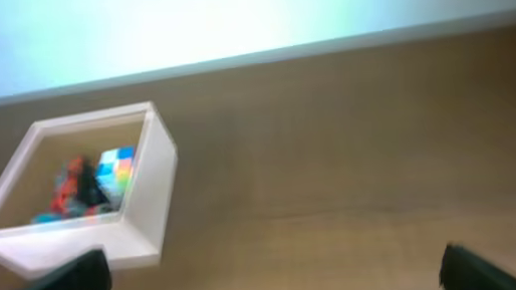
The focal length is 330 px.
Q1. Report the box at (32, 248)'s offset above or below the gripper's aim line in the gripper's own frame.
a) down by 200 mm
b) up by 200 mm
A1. a

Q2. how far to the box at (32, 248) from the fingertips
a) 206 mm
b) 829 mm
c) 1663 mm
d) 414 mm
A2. d

